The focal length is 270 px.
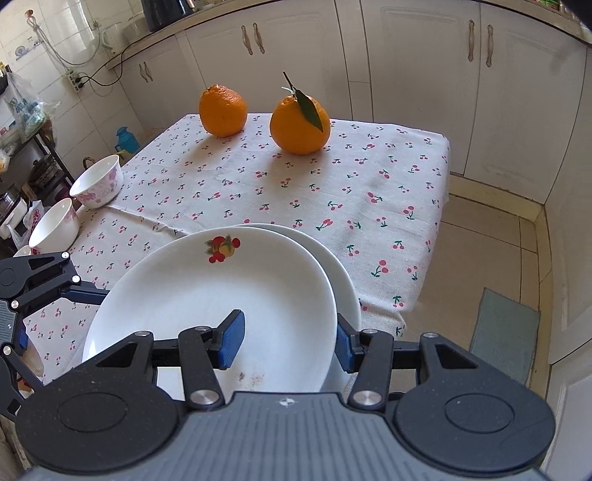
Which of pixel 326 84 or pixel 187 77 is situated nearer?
pixel 326 84

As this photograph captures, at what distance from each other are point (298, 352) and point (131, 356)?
8.4 centimetres

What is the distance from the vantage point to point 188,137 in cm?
48.5

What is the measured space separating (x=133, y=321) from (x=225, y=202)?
0.642 feet

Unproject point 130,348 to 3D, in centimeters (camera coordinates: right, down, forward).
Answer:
(-5.4, 3.3, 8.1)

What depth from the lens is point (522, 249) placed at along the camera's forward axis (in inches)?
29.45

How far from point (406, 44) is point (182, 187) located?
82.0cm

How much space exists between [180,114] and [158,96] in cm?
20.9

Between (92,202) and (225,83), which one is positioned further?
(225,83)

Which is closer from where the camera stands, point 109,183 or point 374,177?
point 374,177

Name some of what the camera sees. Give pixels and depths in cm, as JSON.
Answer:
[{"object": "cherry-print tablecloth", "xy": [333, 192], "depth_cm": 30.2}, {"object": "plate", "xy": [207, 296], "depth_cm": 18.5}]

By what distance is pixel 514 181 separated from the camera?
2.455ft

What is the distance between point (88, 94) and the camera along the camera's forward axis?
1.256 metres

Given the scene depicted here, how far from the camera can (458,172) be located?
88.6 cm

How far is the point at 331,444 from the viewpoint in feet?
0.140

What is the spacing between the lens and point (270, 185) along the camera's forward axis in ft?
1.085

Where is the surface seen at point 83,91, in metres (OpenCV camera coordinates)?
(-1.354, -1.079, 1.210)

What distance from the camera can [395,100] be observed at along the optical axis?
81.6 centimetres
